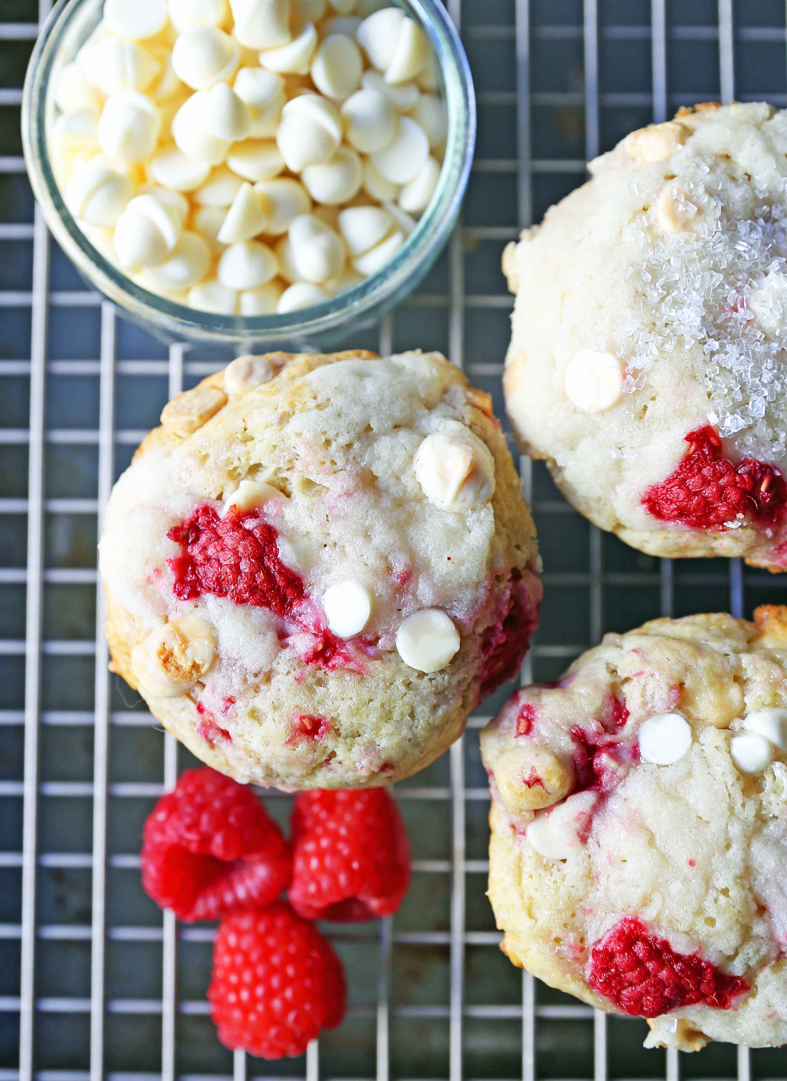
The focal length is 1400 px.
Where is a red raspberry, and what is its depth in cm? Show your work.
Position in the image: (212, 849)
Edges: (156, 804), (273, 897)
Size in the image = √((273 − 156)² + (897 − 804)²) = 149 px
Real size ≈ 2.6 cm
Depth = focal length × real size ÷ size in the image = 1400 × 2.6 ÷ 149 = 24.4 cm
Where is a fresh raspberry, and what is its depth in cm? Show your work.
Position in the image: (273, 983)
Edges: (263, 910), (282, 1057)
Size in the image = √((282 − 263)² + (1057 − 910)²) = 148 px
Real size ≈ 2.6 cm
Depth = focal length × real size ÷ size in the image = 1400 × 2.6 ÷ 148 = 24.6 cm
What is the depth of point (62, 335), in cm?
27.4
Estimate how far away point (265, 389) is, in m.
0.212
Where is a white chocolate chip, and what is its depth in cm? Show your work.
Position in the image: (175, 655)
Edges: (141, 682), (210, 628)
Size in the image = √((210 − 141)² + (682 − 628)²) = 88 px
Real size ≈ 1.3 cm
Depth = focal length × real size ÷ size in the image = 1400 × 1.3 ÷ 88 = 20.7 cm
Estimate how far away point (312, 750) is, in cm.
20.5
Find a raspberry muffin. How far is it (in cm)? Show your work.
Position in the image: (320, 567)
Edges: (203, 758), (446, 362)
Size in the image = √((446 − 203)² + (758 − 362)²) = 465 px
Real size ≈ 6.8 cm
Depth = focal length × real size ÷ size in the image = 1400 × 6.8 ÷ 465 = 20.5 cm
